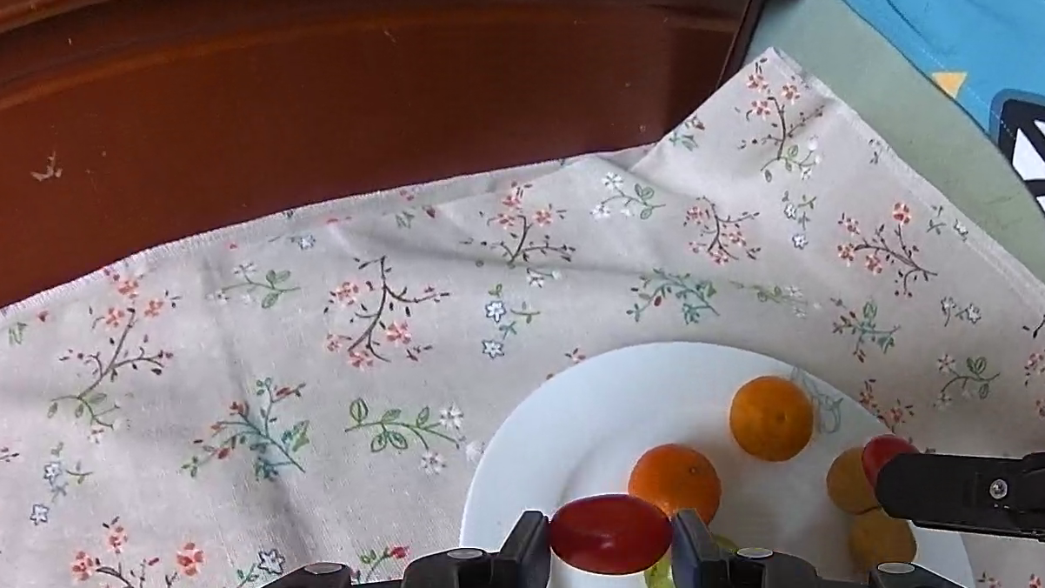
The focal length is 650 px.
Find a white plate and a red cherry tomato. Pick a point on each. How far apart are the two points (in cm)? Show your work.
White plate: at (577, 437), depth ≈ 24.5 cm
Red cherry tomato: at (602, 531), depth ≈ 14.4 cm
Gap across the image ≈ 1.6 cm
Depth gap = 24.5 − 14.4 = 10.1 cm
Straight-line distance = √(gap across the image² + depth gap²) = √(1.6² + 10.1²) = 10.2 cm
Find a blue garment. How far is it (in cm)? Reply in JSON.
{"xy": [988, 17], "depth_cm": 25.0}
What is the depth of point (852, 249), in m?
0.344
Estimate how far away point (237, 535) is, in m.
0.189
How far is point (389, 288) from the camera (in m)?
0.269
